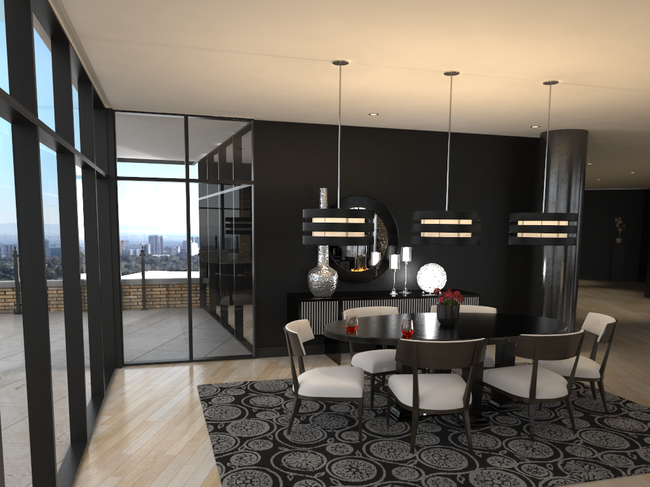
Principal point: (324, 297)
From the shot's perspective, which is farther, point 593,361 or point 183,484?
point 593,361

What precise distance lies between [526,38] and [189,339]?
176 inches

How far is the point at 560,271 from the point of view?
690 centimetres

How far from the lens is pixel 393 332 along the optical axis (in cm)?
419

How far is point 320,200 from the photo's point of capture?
622cm

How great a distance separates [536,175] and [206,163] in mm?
4279

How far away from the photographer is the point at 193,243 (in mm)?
6256

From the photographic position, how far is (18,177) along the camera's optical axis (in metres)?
2.51

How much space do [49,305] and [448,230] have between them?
2.74 meters

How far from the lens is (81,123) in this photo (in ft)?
14.5

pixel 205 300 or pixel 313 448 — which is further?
pixel 205 300

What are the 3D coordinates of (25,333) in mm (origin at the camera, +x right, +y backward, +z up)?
(-1368, -2561, -165)

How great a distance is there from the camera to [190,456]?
3.78 metres

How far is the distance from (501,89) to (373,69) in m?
1.28

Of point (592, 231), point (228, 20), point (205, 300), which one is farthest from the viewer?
point (592, 231)

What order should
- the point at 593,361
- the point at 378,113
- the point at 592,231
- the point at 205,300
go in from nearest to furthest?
the point at 593,361 < the point at 378,113 < the point at 205,300 < the point at 592,231

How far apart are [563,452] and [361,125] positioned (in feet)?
14.1

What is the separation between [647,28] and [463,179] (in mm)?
3791

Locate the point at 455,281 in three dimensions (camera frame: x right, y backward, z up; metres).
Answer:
(1.69, -7.25, 0.20)

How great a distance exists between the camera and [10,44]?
2.43 metres

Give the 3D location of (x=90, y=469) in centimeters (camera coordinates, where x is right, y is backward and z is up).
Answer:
(-149, -357, -110)

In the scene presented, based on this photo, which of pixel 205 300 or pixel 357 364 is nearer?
pixel 357 364

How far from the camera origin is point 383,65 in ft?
13.6
